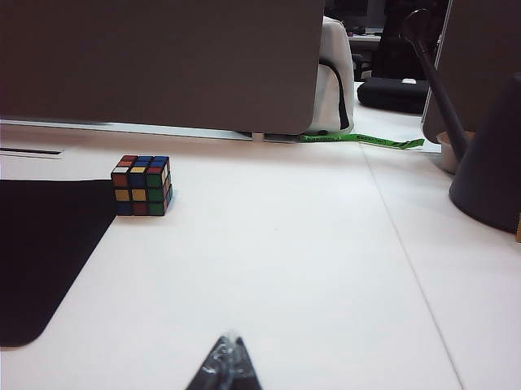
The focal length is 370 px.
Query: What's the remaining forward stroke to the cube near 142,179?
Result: 12.3 in
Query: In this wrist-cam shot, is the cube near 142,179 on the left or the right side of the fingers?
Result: left
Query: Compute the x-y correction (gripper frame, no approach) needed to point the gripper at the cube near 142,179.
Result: left 5.6 in, down 5.1 in
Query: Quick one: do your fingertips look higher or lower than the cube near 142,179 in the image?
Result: lower
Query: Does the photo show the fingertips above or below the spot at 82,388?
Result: above
